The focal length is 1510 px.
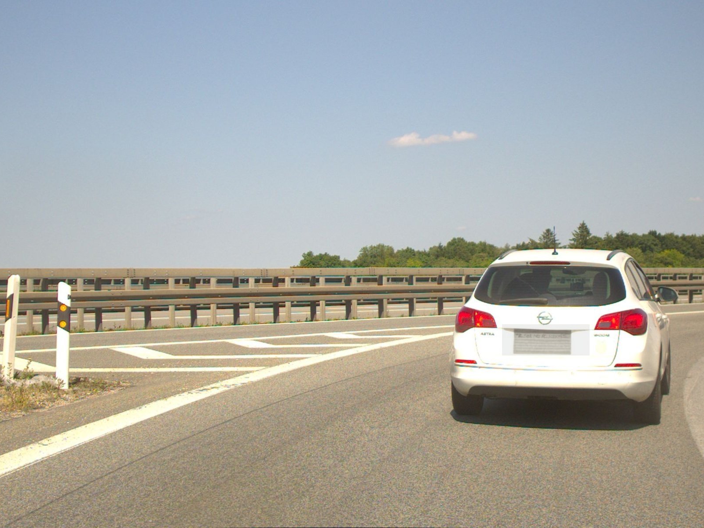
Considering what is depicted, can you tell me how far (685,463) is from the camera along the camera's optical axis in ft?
35.6

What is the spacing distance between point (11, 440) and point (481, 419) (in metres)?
3.94

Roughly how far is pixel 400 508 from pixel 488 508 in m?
0.53

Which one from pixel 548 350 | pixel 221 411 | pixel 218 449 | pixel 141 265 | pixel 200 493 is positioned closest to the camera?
pixel 200 493

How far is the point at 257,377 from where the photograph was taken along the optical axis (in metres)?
16.5

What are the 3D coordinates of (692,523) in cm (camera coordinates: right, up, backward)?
(191, -144, -846)

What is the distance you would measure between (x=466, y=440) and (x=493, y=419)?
5.01 ft

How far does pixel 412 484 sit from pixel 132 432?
2.92m

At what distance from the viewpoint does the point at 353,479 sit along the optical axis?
31.7 feet

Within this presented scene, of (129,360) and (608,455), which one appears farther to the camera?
(129,360)

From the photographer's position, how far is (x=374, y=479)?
31.8 ft

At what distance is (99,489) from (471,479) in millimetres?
2433

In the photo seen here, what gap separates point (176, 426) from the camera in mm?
12138

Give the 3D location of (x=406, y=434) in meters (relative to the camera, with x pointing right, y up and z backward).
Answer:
(0.43, -1.35, -12.06)

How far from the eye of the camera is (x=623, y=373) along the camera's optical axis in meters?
11.8

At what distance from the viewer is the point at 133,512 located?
8.35 m

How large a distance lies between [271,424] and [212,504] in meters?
3.73

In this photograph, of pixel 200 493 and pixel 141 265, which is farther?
pixel 141 265

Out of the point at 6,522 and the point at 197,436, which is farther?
the point at 197,436

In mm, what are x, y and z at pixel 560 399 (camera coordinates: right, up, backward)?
(1594, -1030, -11566)

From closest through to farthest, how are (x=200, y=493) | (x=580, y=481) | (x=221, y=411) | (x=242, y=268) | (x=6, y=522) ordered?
(x=6, y=522) < (x=200, y=493) < (x=580, y=481) < (x=221, y=411) < (x=242, y=268)

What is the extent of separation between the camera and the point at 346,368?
59.1 feet

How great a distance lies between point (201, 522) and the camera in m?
8.09
